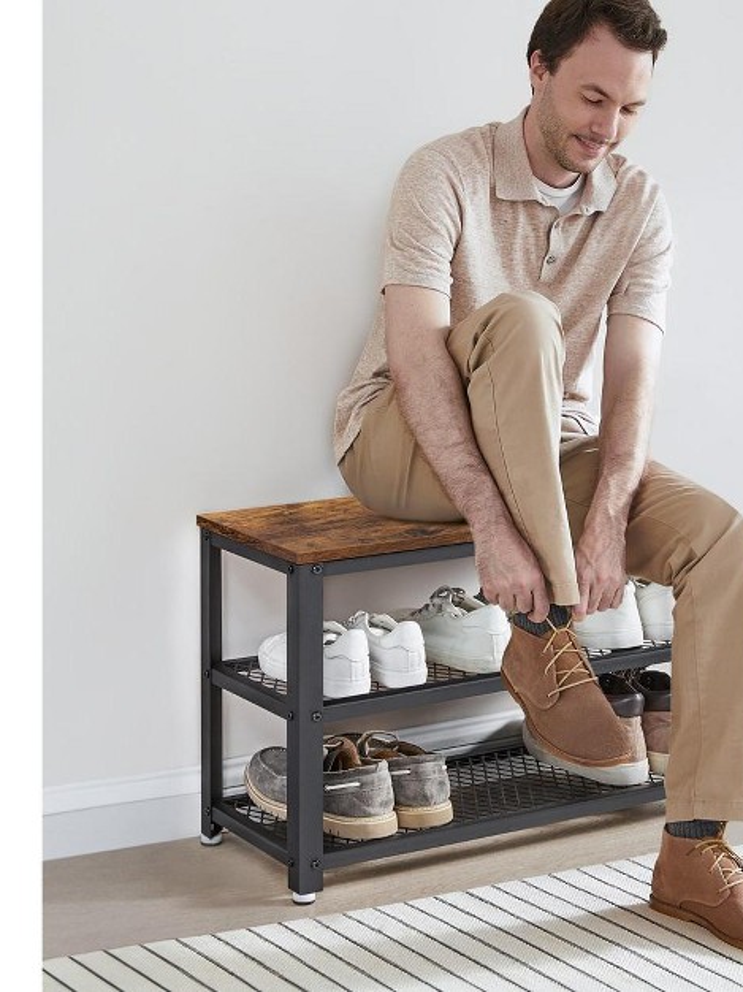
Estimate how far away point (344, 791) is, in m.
2.100
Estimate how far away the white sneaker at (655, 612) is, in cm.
243.2
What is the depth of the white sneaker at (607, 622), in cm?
234.4
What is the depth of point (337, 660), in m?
2.076
